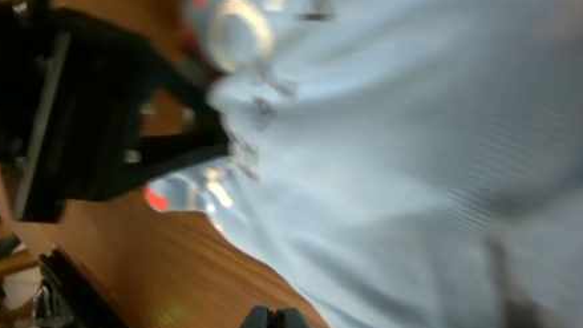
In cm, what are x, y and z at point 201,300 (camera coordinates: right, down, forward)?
(-6.3, 9.6, 29.8)

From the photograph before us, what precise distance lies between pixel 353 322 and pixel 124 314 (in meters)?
0.260

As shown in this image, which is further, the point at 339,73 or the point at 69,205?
the point at 69,205

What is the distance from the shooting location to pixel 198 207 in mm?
252

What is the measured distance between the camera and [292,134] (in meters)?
0.203

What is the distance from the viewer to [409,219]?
0.180 meters

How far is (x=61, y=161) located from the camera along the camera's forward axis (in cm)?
13.3

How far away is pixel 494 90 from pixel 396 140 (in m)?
0.041

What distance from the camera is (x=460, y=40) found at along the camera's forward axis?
151 millimetres

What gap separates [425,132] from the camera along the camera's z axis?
0.546ft

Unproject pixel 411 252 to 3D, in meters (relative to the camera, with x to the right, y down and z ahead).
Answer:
(0.050, 0.038, 0.183)

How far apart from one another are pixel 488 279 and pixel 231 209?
0.434 ft

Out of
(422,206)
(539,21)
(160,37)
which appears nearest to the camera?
(539,21)

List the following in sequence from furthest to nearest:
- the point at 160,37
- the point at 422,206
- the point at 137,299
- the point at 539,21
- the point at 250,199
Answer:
the point at 137,299
the point at 160,37
the point at 250,199
the point at 422,206
the point at 539,21

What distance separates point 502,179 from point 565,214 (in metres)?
0.022

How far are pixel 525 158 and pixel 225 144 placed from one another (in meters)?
0.128

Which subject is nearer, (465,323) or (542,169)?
(542,169)

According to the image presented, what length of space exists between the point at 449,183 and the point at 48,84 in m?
0.141

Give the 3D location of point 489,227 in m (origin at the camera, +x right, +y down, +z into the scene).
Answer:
(0.073, 0.023, 0.160)

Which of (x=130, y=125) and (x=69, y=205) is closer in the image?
(x=130, y=125)

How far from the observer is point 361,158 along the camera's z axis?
0.185m

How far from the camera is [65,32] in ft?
0.400

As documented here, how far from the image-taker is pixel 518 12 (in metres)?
0.138
